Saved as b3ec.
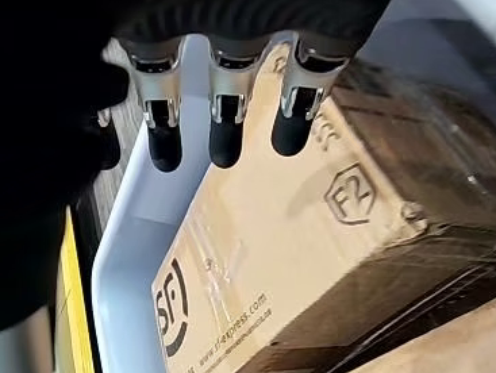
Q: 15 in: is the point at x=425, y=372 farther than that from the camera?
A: no
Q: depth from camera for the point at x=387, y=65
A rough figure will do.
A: around 13 in
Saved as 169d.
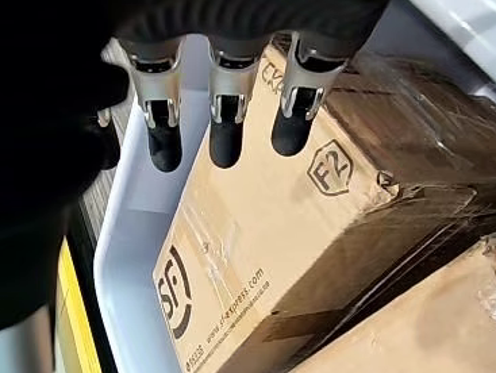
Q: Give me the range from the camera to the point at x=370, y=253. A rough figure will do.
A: around 11 in
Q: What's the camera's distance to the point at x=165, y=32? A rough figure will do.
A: around 3 in
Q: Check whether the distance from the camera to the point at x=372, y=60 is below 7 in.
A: no
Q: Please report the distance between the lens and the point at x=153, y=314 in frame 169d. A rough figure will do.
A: around 20 in
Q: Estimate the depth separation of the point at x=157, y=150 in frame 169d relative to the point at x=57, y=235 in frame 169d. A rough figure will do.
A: around 4 in
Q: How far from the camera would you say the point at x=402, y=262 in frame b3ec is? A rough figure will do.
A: around 9 in
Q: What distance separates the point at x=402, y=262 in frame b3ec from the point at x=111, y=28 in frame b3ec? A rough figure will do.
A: around 8 in
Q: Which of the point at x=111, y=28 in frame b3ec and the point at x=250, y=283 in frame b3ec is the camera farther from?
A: the point at x=250, y=283 in frame b3ec
